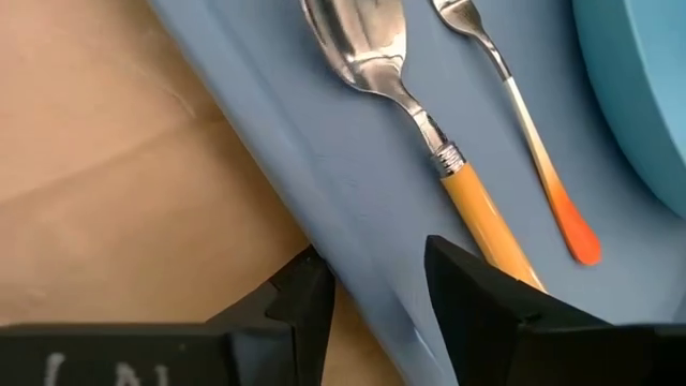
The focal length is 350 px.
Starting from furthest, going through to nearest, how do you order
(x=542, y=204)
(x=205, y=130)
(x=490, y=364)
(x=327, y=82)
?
(x=542, y=204) > (x=327, y=82) > (x=205, y=130) > (x=490, y=364)

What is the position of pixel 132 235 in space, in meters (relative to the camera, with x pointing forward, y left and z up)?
(0.086, 0.054, -0.010)

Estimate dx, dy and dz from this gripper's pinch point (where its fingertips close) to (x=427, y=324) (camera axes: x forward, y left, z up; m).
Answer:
(0.017, -0.020, -0.028)

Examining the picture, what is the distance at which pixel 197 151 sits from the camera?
9.7 cm

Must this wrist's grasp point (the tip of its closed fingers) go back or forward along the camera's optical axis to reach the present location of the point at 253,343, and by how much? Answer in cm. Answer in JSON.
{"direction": "back", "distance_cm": 6.5}

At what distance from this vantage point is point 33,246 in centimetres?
7.7

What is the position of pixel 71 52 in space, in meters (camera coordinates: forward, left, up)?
(0.085, 0.068, 0.036)

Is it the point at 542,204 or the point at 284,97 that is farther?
the point at 542,204

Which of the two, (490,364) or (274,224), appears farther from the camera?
(274,224)

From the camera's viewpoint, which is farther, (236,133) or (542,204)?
(542,204)

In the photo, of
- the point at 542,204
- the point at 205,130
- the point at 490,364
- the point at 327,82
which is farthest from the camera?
the point at 542,204

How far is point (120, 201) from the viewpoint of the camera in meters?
0.086

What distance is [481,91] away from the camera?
15.1 cm

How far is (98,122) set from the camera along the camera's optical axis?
0.281ft

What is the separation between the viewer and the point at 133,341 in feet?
0.114

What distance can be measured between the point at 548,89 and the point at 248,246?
0.153 meters

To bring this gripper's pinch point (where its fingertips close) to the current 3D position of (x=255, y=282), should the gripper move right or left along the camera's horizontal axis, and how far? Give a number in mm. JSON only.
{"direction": "left", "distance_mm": 36}

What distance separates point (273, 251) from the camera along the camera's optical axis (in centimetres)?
10.2

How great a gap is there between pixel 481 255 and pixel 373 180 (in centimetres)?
5.7

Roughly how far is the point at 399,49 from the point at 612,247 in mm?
150

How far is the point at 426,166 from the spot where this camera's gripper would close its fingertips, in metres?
0.045

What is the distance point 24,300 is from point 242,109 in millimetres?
68

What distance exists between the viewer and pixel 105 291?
0.270ft

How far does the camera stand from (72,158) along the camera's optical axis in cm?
8.2

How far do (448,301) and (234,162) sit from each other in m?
0.071

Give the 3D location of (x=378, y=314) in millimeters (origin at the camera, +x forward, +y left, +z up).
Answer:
(113, -11, -39)

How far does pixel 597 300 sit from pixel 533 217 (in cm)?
5.6
